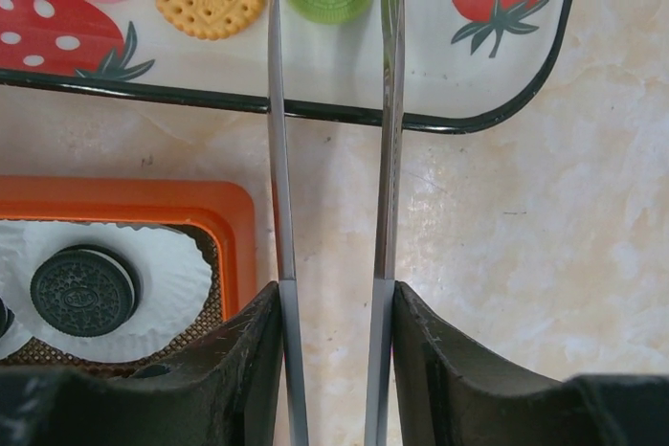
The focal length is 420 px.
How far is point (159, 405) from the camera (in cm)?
4.4
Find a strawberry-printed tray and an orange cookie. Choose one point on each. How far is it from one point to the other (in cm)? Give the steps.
Strawberry-printed tray: at (93, 47), depth ≈ 17.6 cm
Orange cookie: at (211, 19), depth ≈ 16.9 cm
Offset in the image plane ≈ 5.4 cm
Depth offset = 17.6 − 16.9 = 0.7 cm
Total distance = √(offset in the image plane² + depth offset²) = √(5.4² + 0.7²) = 5.4 cm
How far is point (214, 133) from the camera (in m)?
0.20
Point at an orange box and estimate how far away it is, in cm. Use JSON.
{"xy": [206, 205], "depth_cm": 16.0}
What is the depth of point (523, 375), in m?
0.07
